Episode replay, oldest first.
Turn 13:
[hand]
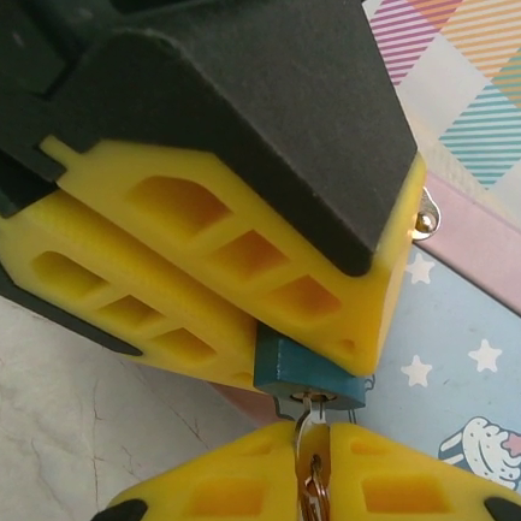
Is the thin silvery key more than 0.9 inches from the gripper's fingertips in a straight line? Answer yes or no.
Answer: No.
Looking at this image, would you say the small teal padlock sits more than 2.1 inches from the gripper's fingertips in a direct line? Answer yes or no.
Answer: No.
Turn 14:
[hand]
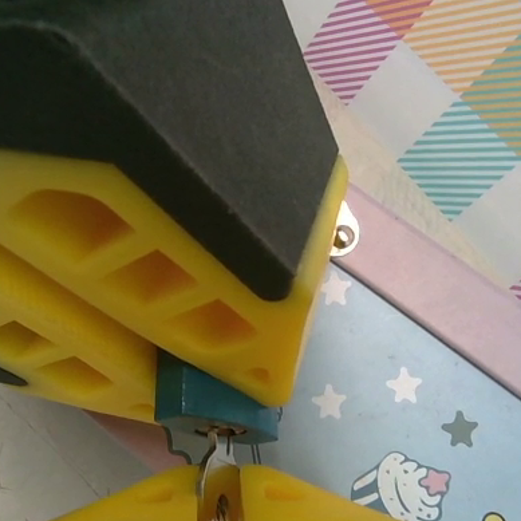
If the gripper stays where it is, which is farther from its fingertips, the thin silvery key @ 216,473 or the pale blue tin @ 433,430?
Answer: The pale blue tin.
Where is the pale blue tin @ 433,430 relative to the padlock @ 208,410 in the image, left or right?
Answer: Right.
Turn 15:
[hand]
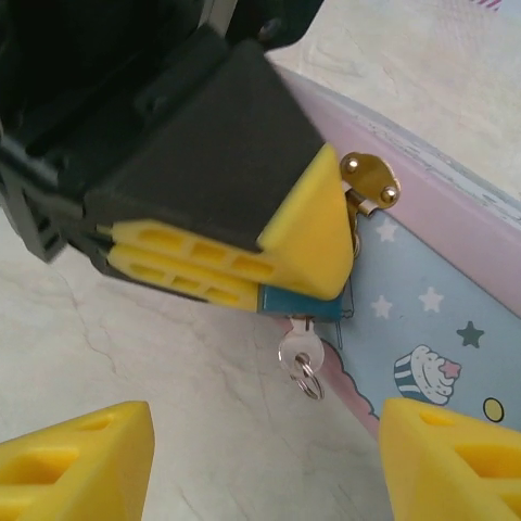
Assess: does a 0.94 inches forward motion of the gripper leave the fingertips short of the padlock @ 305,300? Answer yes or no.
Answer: Yes.
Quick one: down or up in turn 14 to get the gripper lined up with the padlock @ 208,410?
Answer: Up.
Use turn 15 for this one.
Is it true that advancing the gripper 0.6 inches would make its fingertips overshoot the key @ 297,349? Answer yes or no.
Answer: No.
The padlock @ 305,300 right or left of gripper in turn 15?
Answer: Right.
